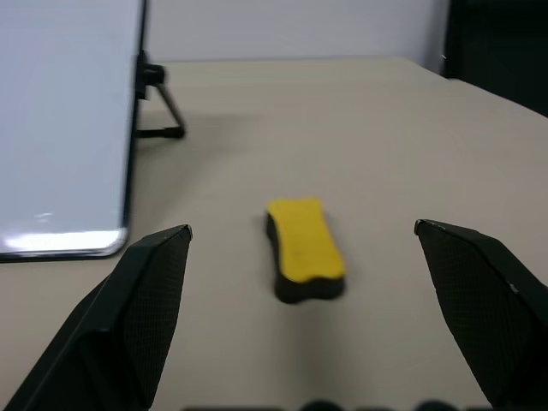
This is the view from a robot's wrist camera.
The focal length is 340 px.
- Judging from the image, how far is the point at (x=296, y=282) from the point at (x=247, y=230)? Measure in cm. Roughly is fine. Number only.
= 6
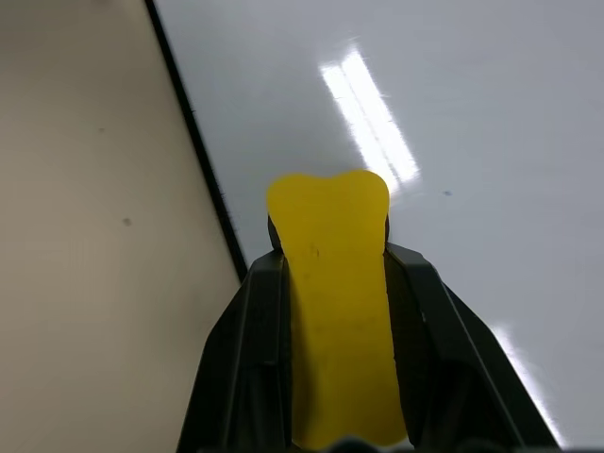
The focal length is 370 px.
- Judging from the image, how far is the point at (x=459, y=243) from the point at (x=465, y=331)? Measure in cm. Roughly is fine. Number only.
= 6
